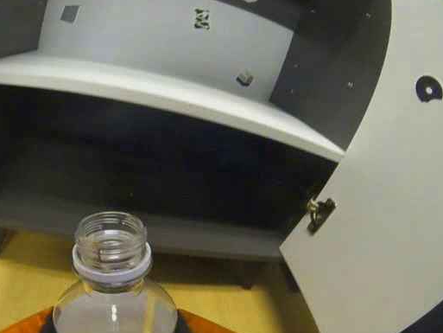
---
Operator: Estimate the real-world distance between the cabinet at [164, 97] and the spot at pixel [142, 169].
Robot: As the crow flies, the cabinet at [164, 97] to the spot at pixel [142, 169] is 22.2 centimetres.
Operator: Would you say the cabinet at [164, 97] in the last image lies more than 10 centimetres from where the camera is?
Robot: Yep
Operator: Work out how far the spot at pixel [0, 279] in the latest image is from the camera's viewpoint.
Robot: Measured from the camera, the spot at pixel [0, 279] in the latest image is 26.0 centimetres away.
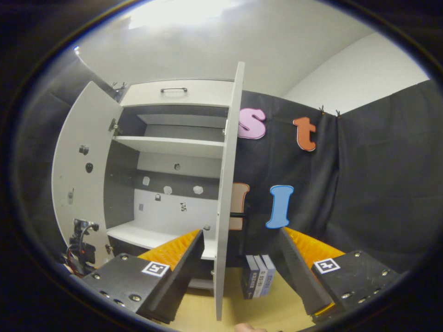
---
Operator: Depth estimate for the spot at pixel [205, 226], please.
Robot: The estimated depth of the spot at pixel [205, 226] from the camera is 71.0 centimetres.
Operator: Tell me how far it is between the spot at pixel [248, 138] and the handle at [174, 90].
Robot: The direct distance between the spot at pixel [248, 138] and the handle at [174, 90] works out to 49.6 centimetres.
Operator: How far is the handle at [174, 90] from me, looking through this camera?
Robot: The z-distance from the camera to the handle at [174, 90] is 50.2 centimetres.
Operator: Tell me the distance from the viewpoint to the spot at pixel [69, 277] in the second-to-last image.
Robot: The spot at pixel [69, 277] in the second-to-last image has a depth from the camera of 32.3 centimetres.
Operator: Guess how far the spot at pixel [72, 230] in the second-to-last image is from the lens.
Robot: The estimated depth of the spot at pixel [72, 230] in the second-to-last image from the camera is 26.4 centimetres.
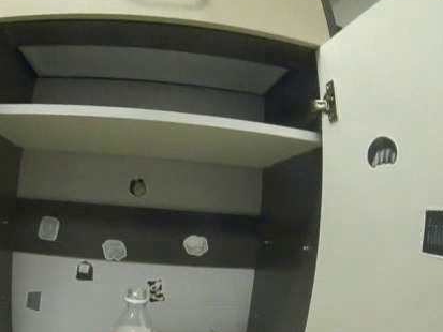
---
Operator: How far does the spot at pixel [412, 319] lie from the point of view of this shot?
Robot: The spot at pixel [412, 319] lies at roughly 22.4 centimetres from the camera.
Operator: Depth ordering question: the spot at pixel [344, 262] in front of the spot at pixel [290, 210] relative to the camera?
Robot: Yep
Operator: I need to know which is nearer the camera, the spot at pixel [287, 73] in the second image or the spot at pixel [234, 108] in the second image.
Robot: Comparing how far the spot at pixel [287, 73] in the second image and the spot at pixel [234, 108] in the second image are from the camera, the nearer is the spot at pixel [234, 108] in the second image.
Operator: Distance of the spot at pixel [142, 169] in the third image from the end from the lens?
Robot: Seen from the camera, the spot at pixel [142, 169] in the third image from the end lies at a depth of 43.8 centimetres.
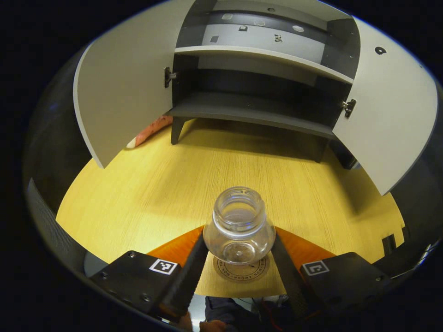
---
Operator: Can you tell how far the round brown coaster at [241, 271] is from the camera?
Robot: The camera is separated from the round brown coaster at [241, 271] by 16.5 centimetres.
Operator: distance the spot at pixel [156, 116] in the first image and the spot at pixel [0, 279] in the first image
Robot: The distance separating the spot at pixel [156, 116] in the first image and the spot at pixel [0, 279] in the first image is roughly 41.0 centimetres.
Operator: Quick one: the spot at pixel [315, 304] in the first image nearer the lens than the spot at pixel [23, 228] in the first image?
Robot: Nope
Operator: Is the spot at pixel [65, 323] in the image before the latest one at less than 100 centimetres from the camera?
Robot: Yep
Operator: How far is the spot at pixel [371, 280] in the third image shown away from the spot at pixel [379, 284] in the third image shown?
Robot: The estimated distance from the spot at pixel [379, 284] in the third image shown to the spot at pixel [371, 280] in the third image shown is 1.3 centimetres.
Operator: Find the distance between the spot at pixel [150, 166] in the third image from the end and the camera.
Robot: The estimated depth of the spot at pixel [150, 166] in the third image from the end from the camera is 74.3 centimetres.
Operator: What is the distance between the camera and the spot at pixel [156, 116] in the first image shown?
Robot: The scene depth at the spot at pixel [156, 116] in the first image shown is 49.2 centimetres.
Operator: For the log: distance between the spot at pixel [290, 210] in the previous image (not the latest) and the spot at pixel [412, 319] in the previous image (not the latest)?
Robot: Between the spot at pixel [290, 210] in the previous image (not the latest) and the spot at pixel [412, 319] in the previous image (not the latest), the distance is 31.7 centimetres.
